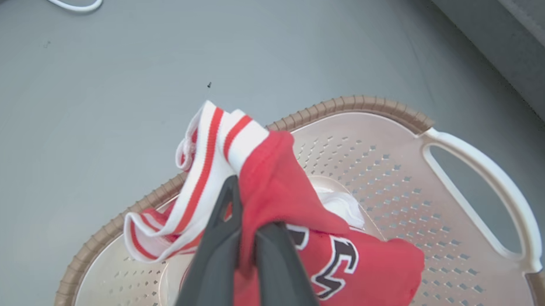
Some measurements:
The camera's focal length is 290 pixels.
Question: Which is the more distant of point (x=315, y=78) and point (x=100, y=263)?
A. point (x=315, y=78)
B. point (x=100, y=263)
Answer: A. point (x=315, y=78)

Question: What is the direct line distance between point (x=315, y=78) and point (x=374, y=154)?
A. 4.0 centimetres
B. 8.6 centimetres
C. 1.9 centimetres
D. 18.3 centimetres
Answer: D. 18.3 centimetres

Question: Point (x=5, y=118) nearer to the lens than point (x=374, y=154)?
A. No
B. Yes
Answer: A. No

